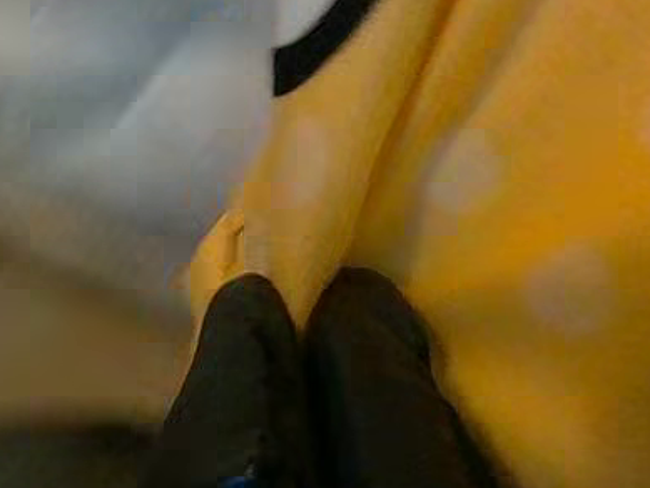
1. the depth at pixel (319, 17)?
(a) 9.2 cm (b) 4.3 cm
a
2. In this picture, how far from the camera is pixel (393, 269)?
(a) 9.2 cm (b) 5.0 cm
a
3. Measure the straight-line distance from pixel (393, 269) to pixel (368, 166).
1.5 cm
4. Please compute the straight-line distance between pixel (545, 193) and pixel (360, 333).
(a) 8.0 cm (b) 1.6 cm (c) 4.7 cm (d) 2.8 cm
d
